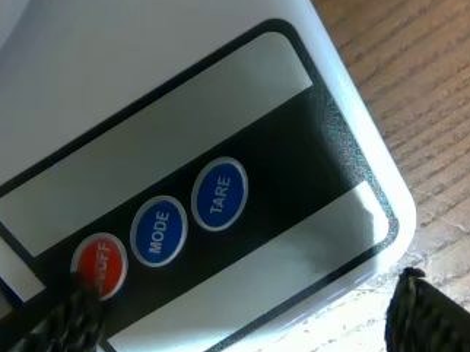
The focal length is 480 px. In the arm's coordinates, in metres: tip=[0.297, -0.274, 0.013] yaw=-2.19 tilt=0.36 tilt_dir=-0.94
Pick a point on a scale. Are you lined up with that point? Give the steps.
Scale: at (133, 143)
Spot straight below the gripper: (241, 295)
Gap right in the picture ≈ -0.021 m
Gap up in the picture ≈ 0.033 m
Picture right, in the arm's axes = (cos(yaw), sin(yaw)) = (cos(-2.19), sin(-2.19)) = (-0.580, -0.814)
Picture up, in the arm's axes = (-sin(yaw), cos(yaw)) = (0.814, -0.580)
Move = gap right × picture right + gap up × picture up = -0.021 × (-0.580, -0.814) + 0.033 × (0.814, -0.580) = (0.039, -0.002) m
Goal = tip + move = (0.297, -0.274) + (0.039, -0.002) = (0.336, -0.276) m
Distance to move = √(0.039² + (-0.002)²) = 0.039 m
Lined up (within 0.02 m)? 0.039 ≥ 0.02, so no
